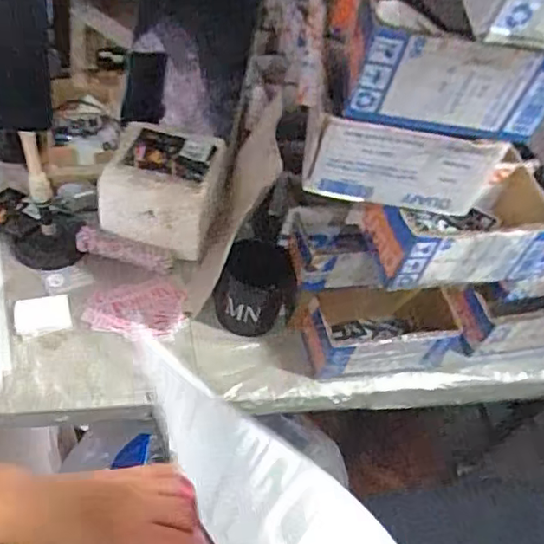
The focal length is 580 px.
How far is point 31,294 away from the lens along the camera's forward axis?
0.757m

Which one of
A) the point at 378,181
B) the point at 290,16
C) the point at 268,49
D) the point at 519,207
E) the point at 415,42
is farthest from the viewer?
the point at 268,49

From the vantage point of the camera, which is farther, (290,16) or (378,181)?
(290,16)

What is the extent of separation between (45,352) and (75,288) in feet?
0.358

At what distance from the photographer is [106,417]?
2.215 feet

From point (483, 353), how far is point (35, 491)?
61.3cm

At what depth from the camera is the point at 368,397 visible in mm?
754

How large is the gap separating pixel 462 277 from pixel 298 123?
10.73 inches

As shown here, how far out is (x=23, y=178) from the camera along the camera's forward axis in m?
0.928

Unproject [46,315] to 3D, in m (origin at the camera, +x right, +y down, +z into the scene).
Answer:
(-0.296, 0.056, 0.725)

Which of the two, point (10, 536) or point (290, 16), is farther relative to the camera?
point (290, 16)

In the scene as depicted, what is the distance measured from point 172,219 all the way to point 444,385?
40.4cm

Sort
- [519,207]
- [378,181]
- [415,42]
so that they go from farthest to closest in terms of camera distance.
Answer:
1. [519,207]
2. [378,181]
3. [415,42]

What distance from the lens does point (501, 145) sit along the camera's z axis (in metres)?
0.531

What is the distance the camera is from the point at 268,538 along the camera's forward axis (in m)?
0.273

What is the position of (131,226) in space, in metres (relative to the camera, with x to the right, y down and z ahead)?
(-0.198, -0.063, 0.802)

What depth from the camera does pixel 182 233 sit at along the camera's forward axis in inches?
31.21

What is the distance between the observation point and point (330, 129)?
1.742ft

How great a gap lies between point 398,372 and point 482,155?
310 millimetres

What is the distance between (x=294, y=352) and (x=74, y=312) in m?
0.290

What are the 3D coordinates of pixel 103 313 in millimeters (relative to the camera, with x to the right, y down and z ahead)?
(-224, 54, 747)

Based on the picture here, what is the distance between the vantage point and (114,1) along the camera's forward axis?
1.251 meters
